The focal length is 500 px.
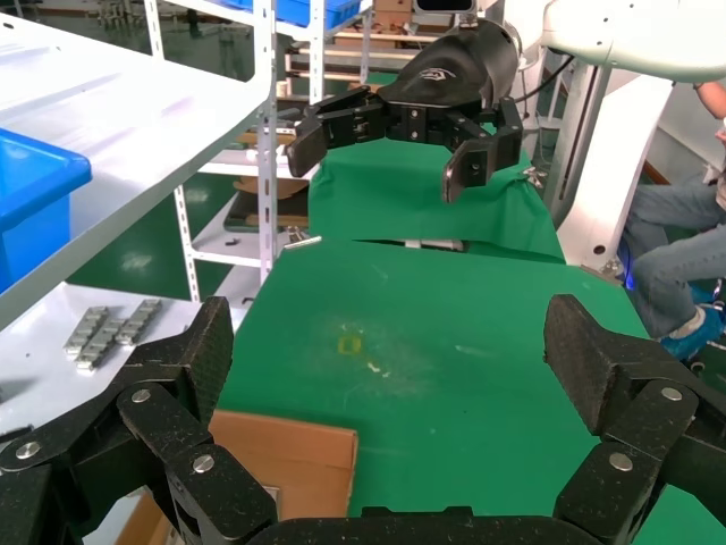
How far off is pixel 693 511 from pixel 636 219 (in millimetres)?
1745

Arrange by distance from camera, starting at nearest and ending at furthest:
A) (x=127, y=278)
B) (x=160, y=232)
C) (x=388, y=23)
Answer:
(x=127, y=278)
(x=160, y=232)
(x=388, y=23)

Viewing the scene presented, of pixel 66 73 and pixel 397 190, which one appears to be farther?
pixel 397 190

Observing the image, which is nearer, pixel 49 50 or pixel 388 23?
pixel 49 50

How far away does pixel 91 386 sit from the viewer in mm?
743

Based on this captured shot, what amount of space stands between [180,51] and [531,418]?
4.989 metres

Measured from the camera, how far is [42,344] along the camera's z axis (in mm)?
816

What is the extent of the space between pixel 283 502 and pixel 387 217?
1017 mm

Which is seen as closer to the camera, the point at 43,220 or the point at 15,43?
the point at 43,220

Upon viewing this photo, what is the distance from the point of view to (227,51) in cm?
476.3

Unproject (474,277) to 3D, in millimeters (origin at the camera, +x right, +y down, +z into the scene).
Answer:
(190, 9, 849)

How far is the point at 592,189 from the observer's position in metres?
1.871

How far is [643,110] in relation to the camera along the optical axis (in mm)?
1693

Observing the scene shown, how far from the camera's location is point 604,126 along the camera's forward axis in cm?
175.5

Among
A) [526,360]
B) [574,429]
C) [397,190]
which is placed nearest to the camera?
[574,429]

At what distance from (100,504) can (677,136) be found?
397.5cm

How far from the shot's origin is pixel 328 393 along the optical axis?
608mm

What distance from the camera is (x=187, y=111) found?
606mm

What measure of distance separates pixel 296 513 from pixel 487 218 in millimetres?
1085

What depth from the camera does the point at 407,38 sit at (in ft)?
9.841

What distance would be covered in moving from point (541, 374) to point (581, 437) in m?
0.103

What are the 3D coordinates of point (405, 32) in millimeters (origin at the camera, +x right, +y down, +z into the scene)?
(272, -1544, 3188)

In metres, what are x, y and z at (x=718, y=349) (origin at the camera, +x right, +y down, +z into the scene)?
(1.545, 0.333, 2.155)
